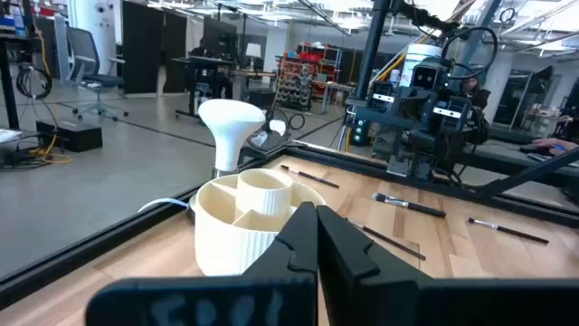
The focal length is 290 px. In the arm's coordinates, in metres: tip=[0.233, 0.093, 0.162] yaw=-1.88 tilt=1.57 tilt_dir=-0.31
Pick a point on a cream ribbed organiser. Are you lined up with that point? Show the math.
Cream ribbed organiser: at (246, 204)
Where the gripper would land if lowered vertically: below the picture
Error right in the picture ≈ -0.043 m
Error up in the picture ≈ 0.148 m
Picture right, in the arm's axes = (cos(yaw), sin(yaw)) = (cos(-1.88), sin(-1.88)) = (-0.304, -0.953)
Picture up, in the arm's axes = (-sin(yaw), cos(yaw)) = (0.953, -0.304)
Move = error right · picture right + error up · picture up = -0.043 · (-0.304, -0.953) + 0.148 · (0.953, -0.304) = (0.154, -0.004) m
Target = tip + move = (0.233, 0.093) + (0.154, -0.004) = (0.387, 0.089) m
Distance to move = √(0.154² + (-0.004)²) = 0.154 m
Lined up (within 0.02 m)? 0.154 ≥ 0.02, so no
